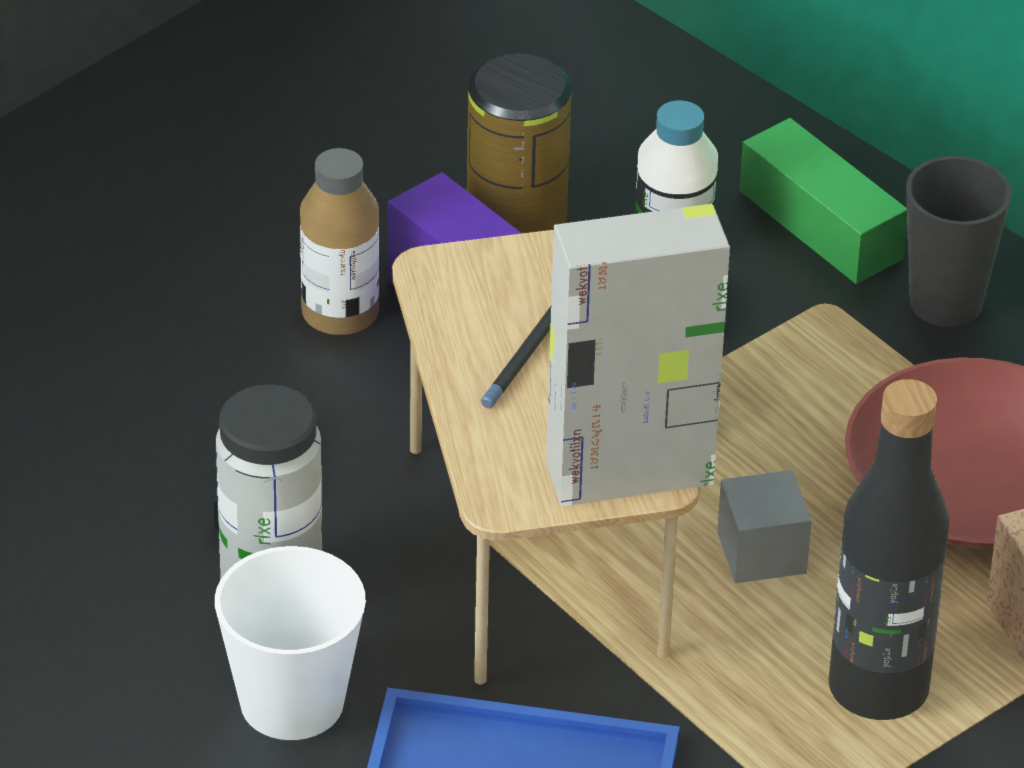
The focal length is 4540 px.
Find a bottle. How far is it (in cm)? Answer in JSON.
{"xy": [339, 246], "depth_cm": 285.2}
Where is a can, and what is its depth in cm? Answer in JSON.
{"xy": [520, 140], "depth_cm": 289.1}
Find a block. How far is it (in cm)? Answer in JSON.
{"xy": [764, 526], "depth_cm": 271.6}
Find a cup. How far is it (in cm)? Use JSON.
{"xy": [953, 236], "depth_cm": 285.6}
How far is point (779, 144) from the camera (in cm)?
298.3
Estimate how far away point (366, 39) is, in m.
3.12
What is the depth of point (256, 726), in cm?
264.7
